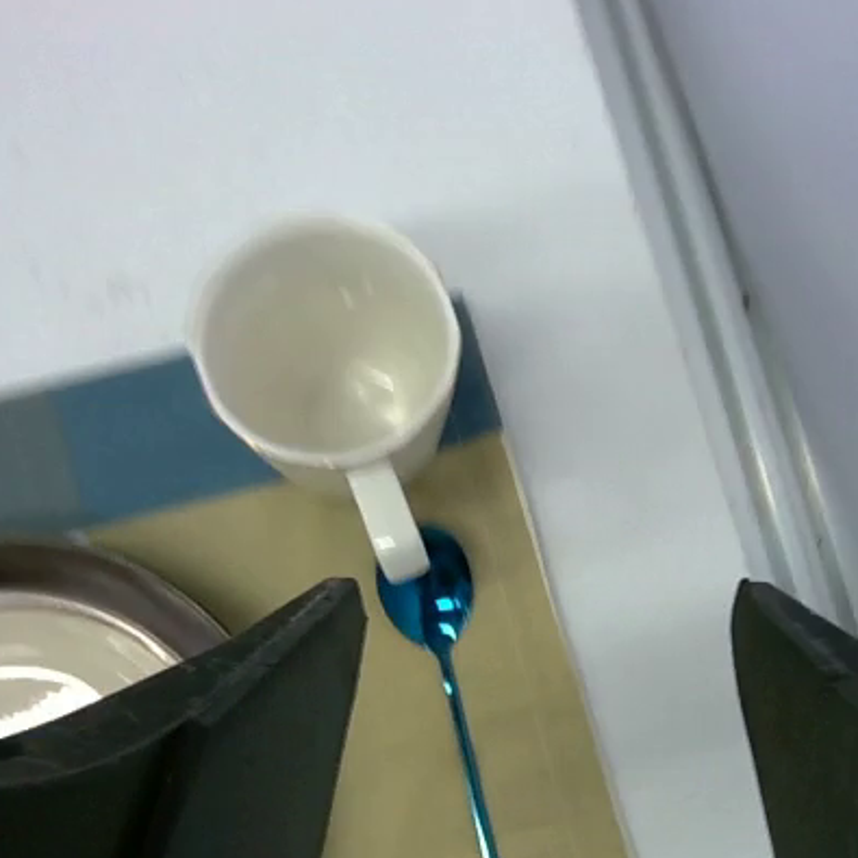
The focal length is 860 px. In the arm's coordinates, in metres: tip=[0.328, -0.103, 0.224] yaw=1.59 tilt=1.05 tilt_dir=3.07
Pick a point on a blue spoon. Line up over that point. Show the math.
Blue spoon: at (426, 607)
Spot straight below the gripper: (467, 620)
Offset right in the image ≈ -0.017 m
Offset up in the image ≈ 0.005 m
Image right, in the arm's axes = (cos(yaw), sin(yaw)) = (cos(1.59), sin(1.59)) = (-0.019, 1.000)
Image up, in the arm's axes = (-sin(yaw), cos(yaw)) = (-1.000, -0.019)
Move = offset right * image right + offset up * image up = -0.017 * (-0.019, 1.000) + 0.005 * (-1.000, -0.019) = (-0.005, -0.017) m
Target = tip + move = (0.328, -0.103) + (-0.005, -0.017) = (0.323, -0.120) m
Distance to move = sqrt((-0.005)^2 + (-0.017)^2) = 0.018 m
Lined up before the move (within 0.02 m)? 0.018 < 0.02, so yes
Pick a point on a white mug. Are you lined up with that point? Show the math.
White mug: at (324, 337)
Spot straight below the gripper: (467, 620)
Offset right in the image ≈ -0.057 m
Offset up in the image ≈ 0.101 m
Image right, in the arm's axes = (cos(yaw), sin(yaw)) = (cos(1.59), sin(1.59)) = (-0.019, 1.000)
Image up, in the arm's axes = (-sin(yaw), cos(yaw)) = (-1.000, -0.019)
Move = offset right * image right + offset up * image up = -0.057 * (-0.019, 1.000) + 0.101 * (-1.000, -0.019) = (-0.100, -0.059) m
Target = tip + move = (0.328, -0.103) + (-0.100, -0.059) = (0.228, -0.162) m
Distance to move = sqrt((-0.100)^2 + (-0.059)^2) = 0.116 m
Lined up (within 0.02 m)? 0.116 >= 0.02, so no
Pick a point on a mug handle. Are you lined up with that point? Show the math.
Mug handle: at (379, 494)
Spot straight below the gripper: (467, 620)
Offset right in the image ≈ -0.034 m
Offset up in the image ≈ 0.038 m
Image right, in the arm's axes = (cos(yaw), sin(yaw)) = (cos(1.59), sin(1.59)) = (-0.019, 1.000)
Image up, in the arm's axes = (-sin(yaw), cos(yaw)) = (-1.000, -0.019)
Move = offset right * image right + offset up * image up = -0.034 * (-0.019, 1.000) + 0.038 * (-1.000, -0.019) = (-0.037, -0.035) m
Target = tip + move = (0.328, -0.103) + (-0.037, -0.035) = (0.291, -0.138) m
Distance to move = sqrt((-0.037)^2 + (-0.035)^2) = 0.051 m
Lined up (within 0.02 m)? 0.051 >= 0.02, so no
